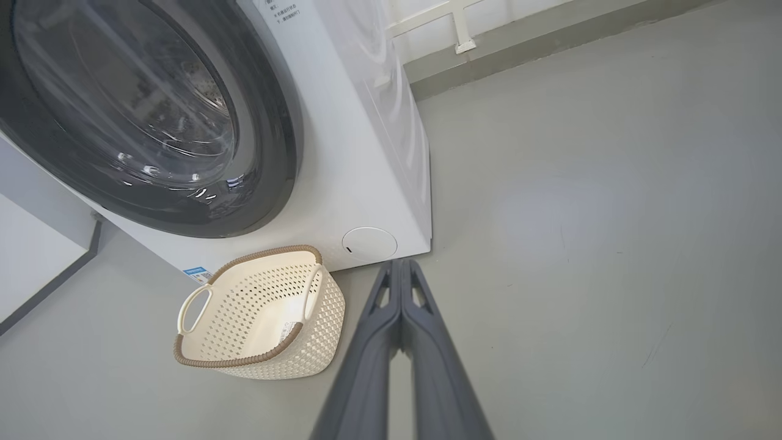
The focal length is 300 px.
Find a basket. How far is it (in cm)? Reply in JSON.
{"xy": [264, 332], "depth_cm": 63.8}
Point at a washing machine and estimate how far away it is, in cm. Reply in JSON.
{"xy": [212, 113], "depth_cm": 41.0}
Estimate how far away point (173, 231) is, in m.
0.53
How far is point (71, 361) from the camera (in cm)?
88.4
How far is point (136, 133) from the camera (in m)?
0.45
